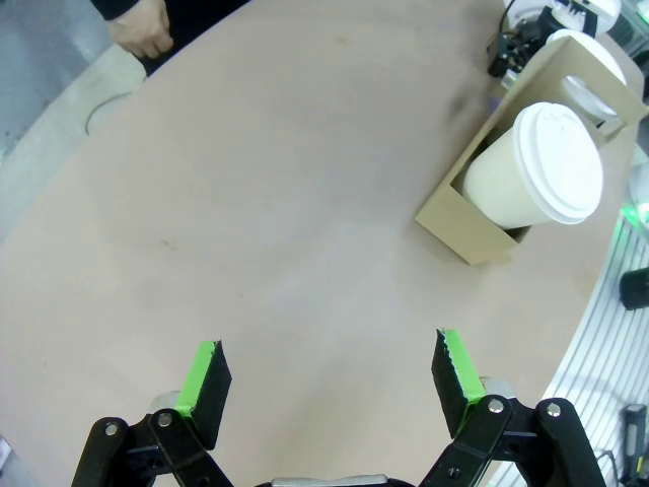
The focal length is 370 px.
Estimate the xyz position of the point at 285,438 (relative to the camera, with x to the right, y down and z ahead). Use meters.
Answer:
(-0.037, 0.182, 0.320)

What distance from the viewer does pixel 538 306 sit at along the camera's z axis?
374mm

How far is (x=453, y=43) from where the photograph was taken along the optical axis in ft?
1.515

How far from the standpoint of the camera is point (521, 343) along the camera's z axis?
14.27 inches

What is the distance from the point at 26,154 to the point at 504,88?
192.1 centimetres

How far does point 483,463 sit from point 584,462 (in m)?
0.028

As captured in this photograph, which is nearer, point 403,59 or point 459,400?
point 459,400

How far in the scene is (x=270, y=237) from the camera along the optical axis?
0.367 metres

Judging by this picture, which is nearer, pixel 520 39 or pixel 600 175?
pixel 600 175

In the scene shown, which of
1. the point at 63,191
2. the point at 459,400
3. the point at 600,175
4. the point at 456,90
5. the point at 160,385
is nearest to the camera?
the point at 459,400

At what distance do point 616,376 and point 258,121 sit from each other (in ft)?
2.460

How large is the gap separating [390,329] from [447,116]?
0.889 ft

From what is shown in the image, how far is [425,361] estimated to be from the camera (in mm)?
349

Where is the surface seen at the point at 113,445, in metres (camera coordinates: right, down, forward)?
(-0.059, 0.055, 0.080)

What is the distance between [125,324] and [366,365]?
0.246 metres

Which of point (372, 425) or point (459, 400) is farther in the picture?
point (372, 425)

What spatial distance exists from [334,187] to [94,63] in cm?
183.1

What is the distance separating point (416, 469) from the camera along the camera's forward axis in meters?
0.320

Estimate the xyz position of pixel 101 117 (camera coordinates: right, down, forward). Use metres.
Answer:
(-1.010, -0.598, 1.383)

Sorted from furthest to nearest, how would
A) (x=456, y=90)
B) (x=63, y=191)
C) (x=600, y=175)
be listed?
(x=456, y=90), (x=63, y=191), (x=600, y=175)

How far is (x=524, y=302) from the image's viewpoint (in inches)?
14.73

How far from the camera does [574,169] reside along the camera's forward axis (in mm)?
214

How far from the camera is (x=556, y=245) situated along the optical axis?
39.6 cm
